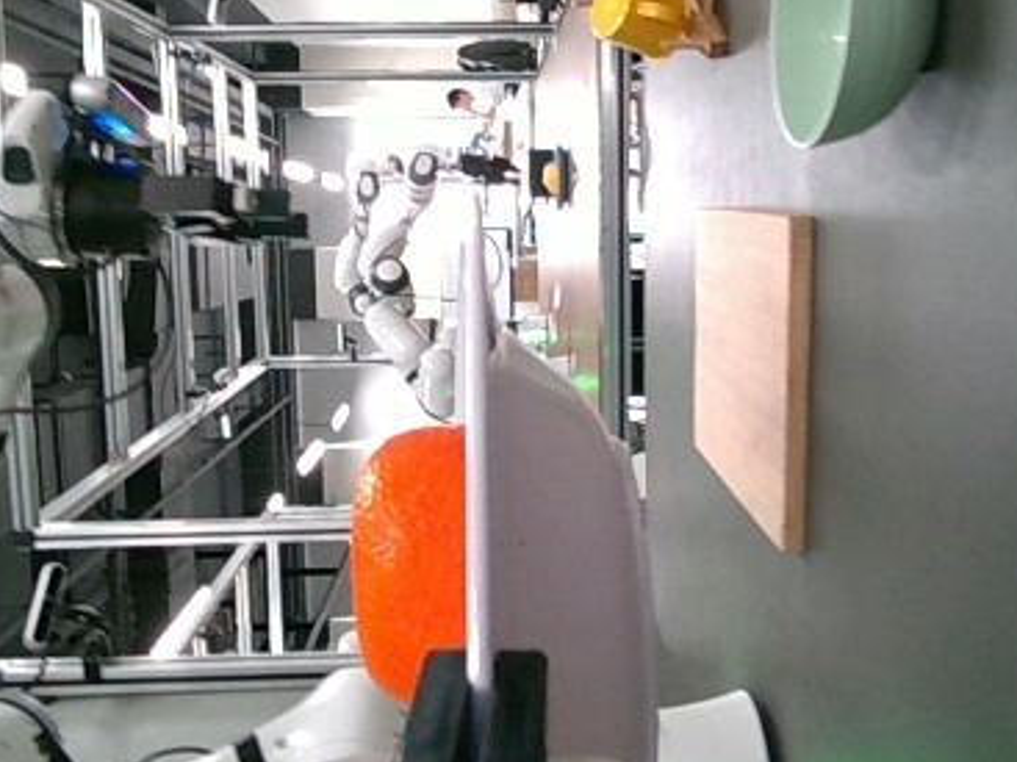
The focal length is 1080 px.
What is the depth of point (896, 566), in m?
0.584
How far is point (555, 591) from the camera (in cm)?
17.8
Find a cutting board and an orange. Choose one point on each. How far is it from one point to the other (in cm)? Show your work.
Cutting board: pixel (752, 256), depth ≈ 82.5 cm
Orange: pixel (405, 538), depth ≈ 22.3 cm
Difference across the image ≈ 22.3 cm
Depth difference = 82.5 − 22.3 = 60.2 cm
Distance = √(difference across the image² + depth difference²) = √(22.3² + 60.2²) = 64.2 cm
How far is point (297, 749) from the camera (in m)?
0.869
